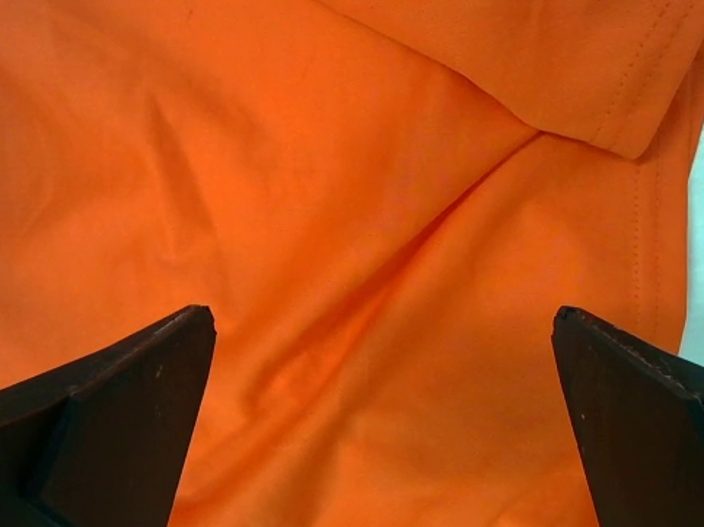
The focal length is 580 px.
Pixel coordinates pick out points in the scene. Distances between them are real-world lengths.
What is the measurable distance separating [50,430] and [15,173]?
0.216m

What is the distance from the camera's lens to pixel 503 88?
19.2 cm

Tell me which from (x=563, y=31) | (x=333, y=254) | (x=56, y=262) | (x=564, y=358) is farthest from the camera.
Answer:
(x=56, y=262)

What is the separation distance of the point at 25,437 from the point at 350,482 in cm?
18.2

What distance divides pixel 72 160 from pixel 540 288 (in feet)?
0.663

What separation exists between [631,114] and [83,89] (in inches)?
8.49

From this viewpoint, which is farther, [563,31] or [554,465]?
[554,465]

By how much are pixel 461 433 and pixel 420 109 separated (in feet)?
0.410

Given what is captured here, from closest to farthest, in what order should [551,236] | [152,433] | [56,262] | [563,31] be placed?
[152,433]
[563,31]
[551,236]
[56,262]

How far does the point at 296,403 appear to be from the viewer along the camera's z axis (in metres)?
0.240

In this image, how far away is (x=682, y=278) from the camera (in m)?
0.198

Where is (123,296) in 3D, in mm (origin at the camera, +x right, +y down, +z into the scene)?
(-99, 14, 255)

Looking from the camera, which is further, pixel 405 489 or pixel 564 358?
pixel 405 489

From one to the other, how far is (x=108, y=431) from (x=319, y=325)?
136 mm

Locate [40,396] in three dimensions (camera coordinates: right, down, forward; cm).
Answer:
(-4.8, 2.0, 9.0)

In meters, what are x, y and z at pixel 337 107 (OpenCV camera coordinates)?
(-0.005, -0.060, 0.217)

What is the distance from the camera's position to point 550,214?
0.668 feet

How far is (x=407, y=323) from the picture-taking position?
22.2cm

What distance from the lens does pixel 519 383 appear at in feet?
0.709

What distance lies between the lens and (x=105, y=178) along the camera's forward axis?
248 mm

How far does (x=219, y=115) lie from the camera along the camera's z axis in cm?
22.9

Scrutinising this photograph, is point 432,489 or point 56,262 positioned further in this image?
point 56,262

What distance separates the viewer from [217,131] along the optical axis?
23.1 cm
